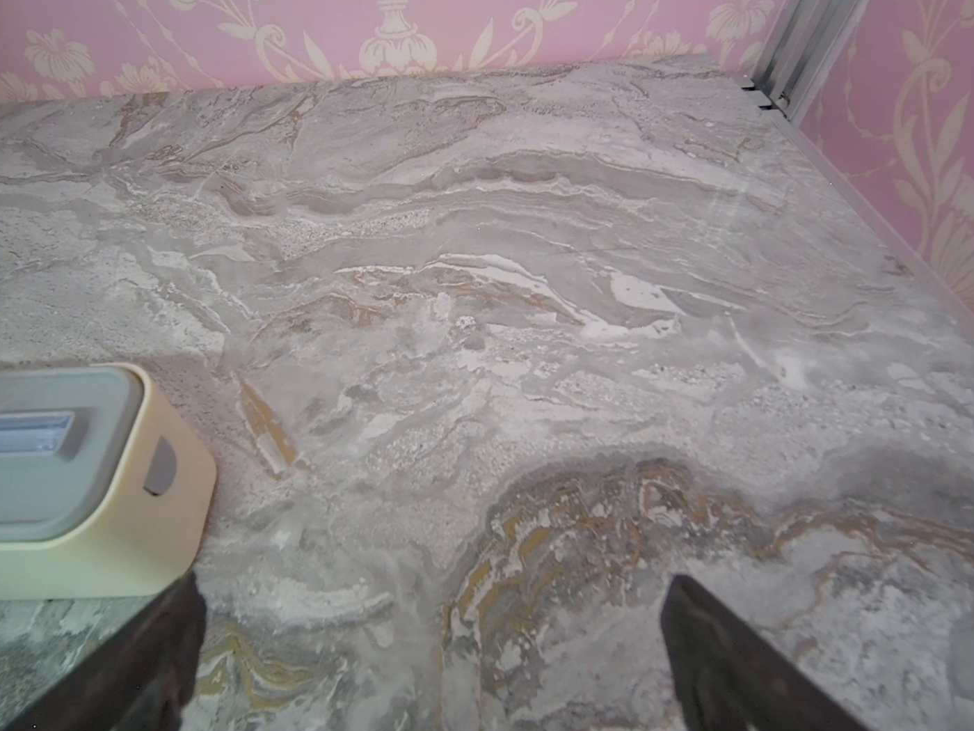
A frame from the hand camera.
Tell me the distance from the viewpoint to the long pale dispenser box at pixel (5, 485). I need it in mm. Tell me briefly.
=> 127 mm, roughly.
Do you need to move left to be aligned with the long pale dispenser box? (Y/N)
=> Y
